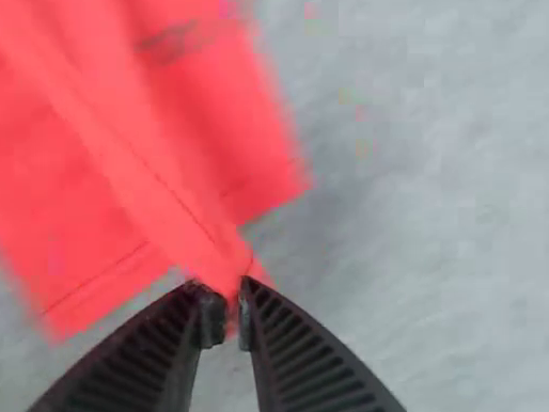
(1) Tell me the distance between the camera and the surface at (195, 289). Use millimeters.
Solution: 123 millimetres
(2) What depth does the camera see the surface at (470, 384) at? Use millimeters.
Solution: 336 millimetres
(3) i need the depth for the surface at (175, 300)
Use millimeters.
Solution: 116 millimetres
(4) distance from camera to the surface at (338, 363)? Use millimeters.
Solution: 98 millimetres
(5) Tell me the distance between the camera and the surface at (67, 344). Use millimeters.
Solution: 221 millimetres
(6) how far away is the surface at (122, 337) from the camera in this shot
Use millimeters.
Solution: 98 millimetres
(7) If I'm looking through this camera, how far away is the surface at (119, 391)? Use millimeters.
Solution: 86 millimetres
